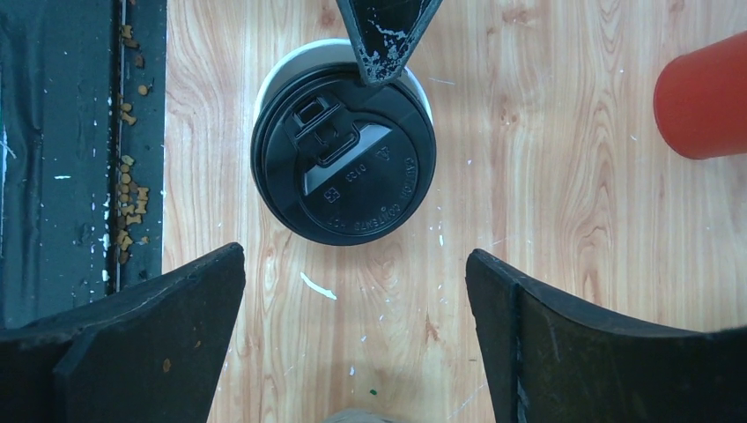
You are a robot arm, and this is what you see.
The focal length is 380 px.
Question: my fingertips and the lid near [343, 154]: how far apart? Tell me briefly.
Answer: The distance from the fingertips to the lid near [343, 154] is 5.0 centimeters.

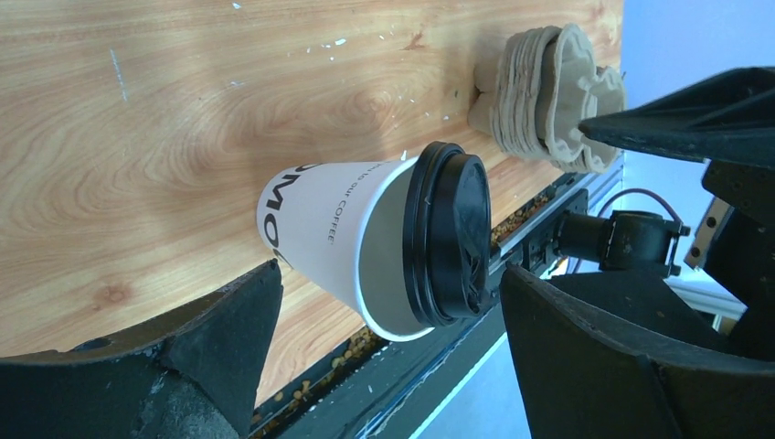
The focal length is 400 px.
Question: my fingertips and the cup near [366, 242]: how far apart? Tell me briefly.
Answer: The distance from the fingertips to the cup near [366, 242] is 2.0 centimeters.

